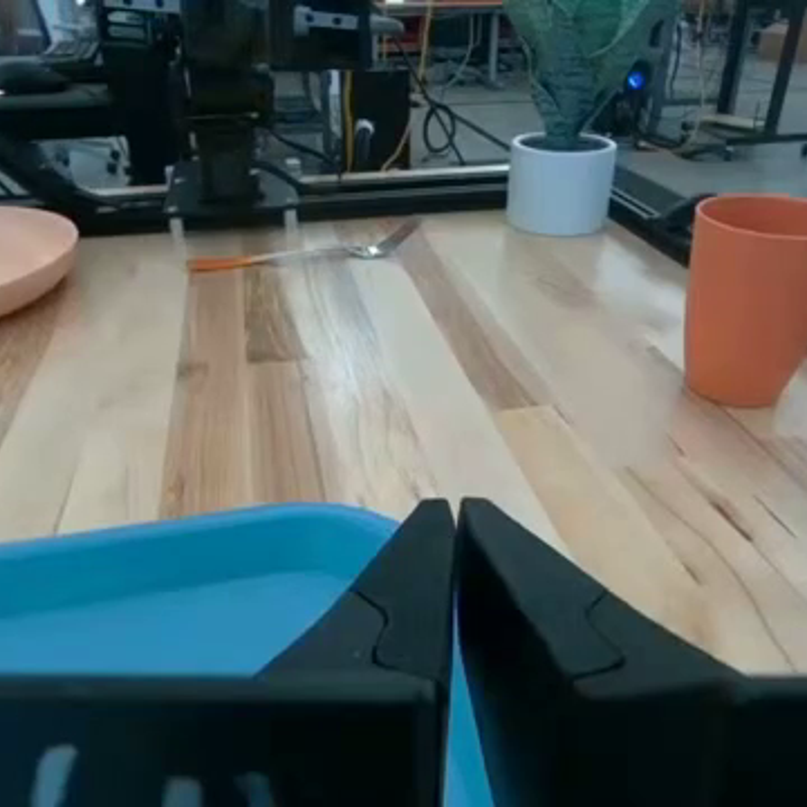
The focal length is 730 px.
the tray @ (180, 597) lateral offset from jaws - 4 in left
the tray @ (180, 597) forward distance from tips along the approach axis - 6 in
